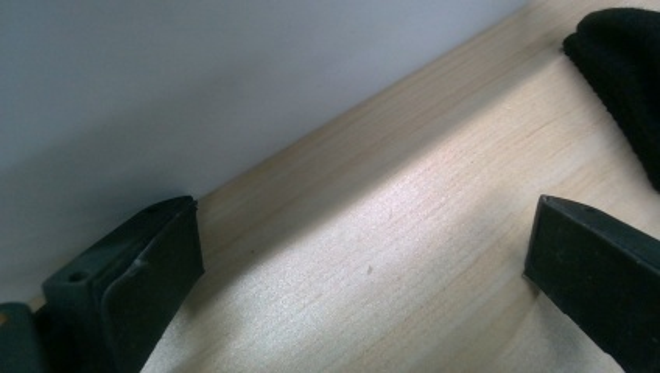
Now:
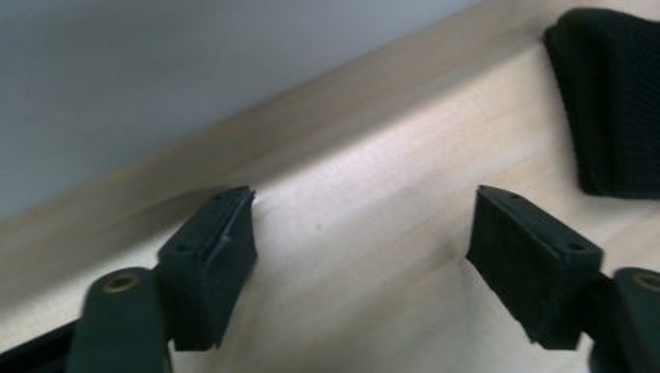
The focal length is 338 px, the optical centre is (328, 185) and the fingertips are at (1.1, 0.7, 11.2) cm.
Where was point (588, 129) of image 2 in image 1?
[649, 125]
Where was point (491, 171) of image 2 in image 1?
[548, 185]
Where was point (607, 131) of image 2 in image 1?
out of view
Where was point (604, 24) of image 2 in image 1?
[632, 18]
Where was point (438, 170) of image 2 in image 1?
[489, 191]
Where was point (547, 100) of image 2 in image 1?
[586, 105]
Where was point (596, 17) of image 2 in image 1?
[621, 15]
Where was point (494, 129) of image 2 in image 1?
[538, 142]
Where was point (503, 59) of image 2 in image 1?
[528, 74]
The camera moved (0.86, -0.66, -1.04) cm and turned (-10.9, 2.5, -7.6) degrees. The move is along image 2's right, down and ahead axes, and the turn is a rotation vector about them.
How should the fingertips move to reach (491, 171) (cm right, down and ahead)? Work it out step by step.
In image 1: (548, 185)
Lens distortion: small
Corrected for the turn = (548, 185) rotated by (10.9, -2.5, 7.6) degrees = (532, 149)
Parallax in x = 532 − 491 = 41 px
Pixels from centre = 532 − 328 = 204 px
Depth = (focal length × move right − pixels from centre × move ahead) ÷ parallax = (338 × 0.86 − 204 × (-1.04)) ÷ 41 = (290.68 − (-212.16)) ÷ 41 = 502.84 ÷ 41 = 12.3 cm
Right of the camera = (x − centre x) × depth ÷ focal length = (491 − 328) × 12.3 ÷ 338 = 5.9 cm
Down from the camera = (y − centre y) × depth ÷ focal length = (171 − 185) × 12.3 ÷ 338 = -0.5 cm
Offset = (right, down, depth) − fingertips = (5.9, -0.5, 12.3) − (1.1, 0.7, 11.2) = (4.8, -1.2, 1.1) cm
Between the fingers? maybe
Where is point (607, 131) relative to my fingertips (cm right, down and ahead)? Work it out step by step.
In image 1: out of view, so can't triangulate
Estimated depth ≈ 12.4 cm
Right of the camera ≈ 10.4 cm
Down from the camera ≈ -2.0 cm
Offset = (right, down, depth) − fingertips = (10.4, -2.0, 12.4) − (1.1, 0.7, 11.2) = (9.3, -2.7, 1.2) cm
Between the fingers? no
